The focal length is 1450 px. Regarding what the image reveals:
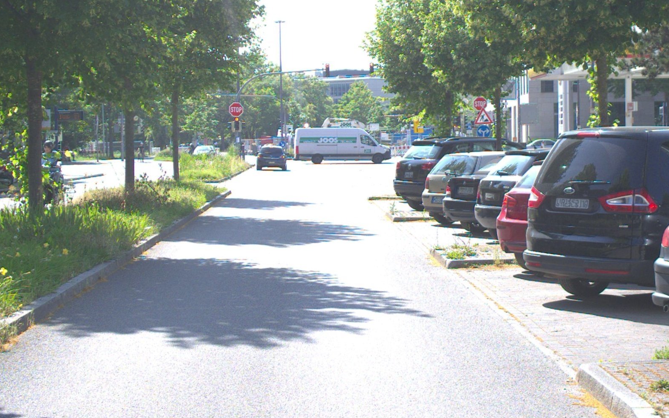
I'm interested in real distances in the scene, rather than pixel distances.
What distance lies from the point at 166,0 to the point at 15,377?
11958 mm

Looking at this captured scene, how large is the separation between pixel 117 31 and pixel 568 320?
8.59m

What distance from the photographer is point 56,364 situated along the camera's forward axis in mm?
9719

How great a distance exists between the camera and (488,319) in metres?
12.5

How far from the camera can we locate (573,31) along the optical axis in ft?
62.4

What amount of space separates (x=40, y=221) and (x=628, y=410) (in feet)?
40.3

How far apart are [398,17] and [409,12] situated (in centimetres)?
115

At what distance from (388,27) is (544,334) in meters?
31.3

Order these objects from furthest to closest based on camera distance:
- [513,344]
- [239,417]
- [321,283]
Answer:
1. [321,283]
2. [513,344]
3. [239,417]

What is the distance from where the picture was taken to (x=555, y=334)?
37.3ft

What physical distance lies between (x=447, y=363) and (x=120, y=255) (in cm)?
796

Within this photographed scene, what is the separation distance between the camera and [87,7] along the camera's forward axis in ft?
60.5

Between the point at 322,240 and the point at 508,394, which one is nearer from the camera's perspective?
the point at 508,394

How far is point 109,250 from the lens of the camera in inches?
660

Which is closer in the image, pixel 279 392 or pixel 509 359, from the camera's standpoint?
pixel 279 392

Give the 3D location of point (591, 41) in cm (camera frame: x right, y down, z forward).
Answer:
(341, -221, 1917)

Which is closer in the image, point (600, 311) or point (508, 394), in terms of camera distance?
point (508, 394)

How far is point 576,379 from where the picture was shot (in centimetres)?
921

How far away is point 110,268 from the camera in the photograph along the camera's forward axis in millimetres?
15785

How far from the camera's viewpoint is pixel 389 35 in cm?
4190

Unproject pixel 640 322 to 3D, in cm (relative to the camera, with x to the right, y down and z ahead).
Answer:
(255, 94, 1206)

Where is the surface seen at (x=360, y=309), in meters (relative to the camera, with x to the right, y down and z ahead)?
(0.24, 0.90, 13.03)

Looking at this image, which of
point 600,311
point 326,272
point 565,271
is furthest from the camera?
point 326,272
